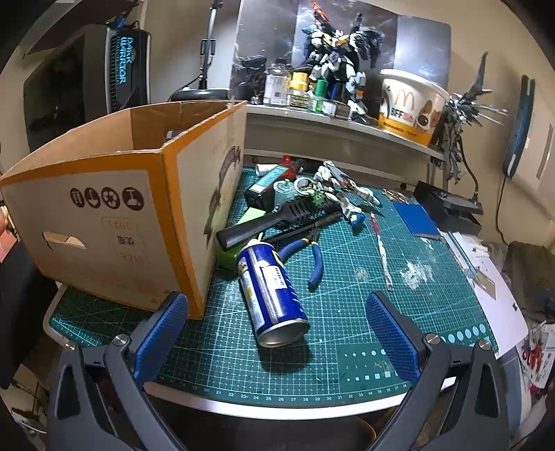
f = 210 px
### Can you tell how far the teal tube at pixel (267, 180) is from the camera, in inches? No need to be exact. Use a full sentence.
The teal tube at pixel (267, 180) is at a depth of 13 inches.

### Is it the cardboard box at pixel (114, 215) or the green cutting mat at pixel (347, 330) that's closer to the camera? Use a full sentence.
Of the cardboard box at pixel (114, 215) and the green cutting mat at pixel (347, 330), the lower depth value goes to the cardboard box.

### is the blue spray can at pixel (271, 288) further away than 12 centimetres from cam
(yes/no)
Yes

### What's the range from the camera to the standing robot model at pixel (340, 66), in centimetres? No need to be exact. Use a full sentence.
The depth of the standing robot model at pixel (340, 66) is 34 centimetres.

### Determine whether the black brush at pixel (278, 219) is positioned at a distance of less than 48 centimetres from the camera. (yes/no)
Yes

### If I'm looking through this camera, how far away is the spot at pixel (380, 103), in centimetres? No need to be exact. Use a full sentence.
The spot at pixel (380, 103) appears at a camera distance of 39 centimetres.

